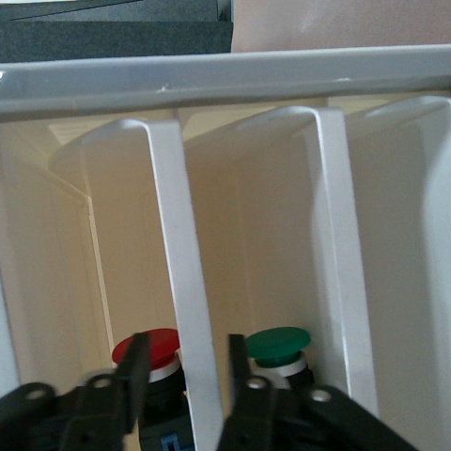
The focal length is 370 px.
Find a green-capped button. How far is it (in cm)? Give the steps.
Location: (276, 347)
Edge pixels: (275, 327), (283, 364)
Size in pixels = sqrt((283 - 275)^2 + (364 - 327)^2) = 38 px
True size: about 2.1 cm
Depth = focal length * true size / size in pixels = 370 * 2.1 / 38 = 20.4 cm
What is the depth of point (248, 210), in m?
0.233
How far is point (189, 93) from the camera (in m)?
0.127
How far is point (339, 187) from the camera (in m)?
0.146
